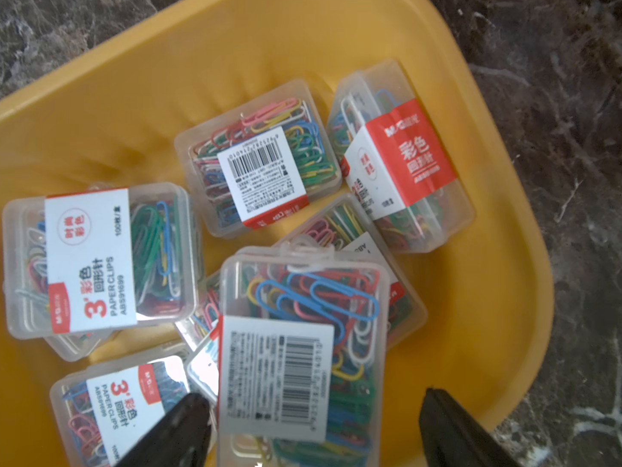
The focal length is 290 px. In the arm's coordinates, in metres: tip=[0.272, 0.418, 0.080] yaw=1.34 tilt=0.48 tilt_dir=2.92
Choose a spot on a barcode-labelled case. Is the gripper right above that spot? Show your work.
Barcode-labelled case: at (300, 342)
Spot straight below the gripper: (316, 406)
Error right in the picture ≈ -0.005 m
Error up in the picture ≈ 0.023 m
Picture right, in the arm's axes = (cos(yaw), sin(yaw)) = (cos(1.34), sin(1.34)) = (0.229, 0.973)
Picture up, in the arm's axes = (-sin(yaw), cos(yaw)) = (-0.973, 0.229)
Move = error right × picture right + error up × picture up = -0.005 × (0.229, 0.973) + 0.023 × (-0.973, 0.229) = (-0.024, 0.000) m
Target = tip + move = (0.272, 0.418) + (-0.024, 0.000) = (0.248, 0.418) m
Length of the move = √((-0.024)² + 0.000²) = 0.024 m
Lined up (within 0.02 m)? 0.024 ≥ 0.02, so no
